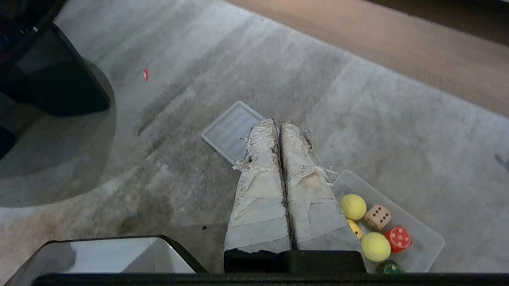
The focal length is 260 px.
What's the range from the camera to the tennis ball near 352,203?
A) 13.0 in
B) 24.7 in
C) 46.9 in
B
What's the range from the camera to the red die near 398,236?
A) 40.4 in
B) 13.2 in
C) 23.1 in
C
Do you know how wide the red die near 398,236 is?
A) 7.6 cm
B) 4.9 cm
B
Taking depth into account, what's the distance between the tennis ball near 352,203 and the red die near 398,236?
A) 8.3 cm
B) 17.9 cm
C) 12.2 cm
C
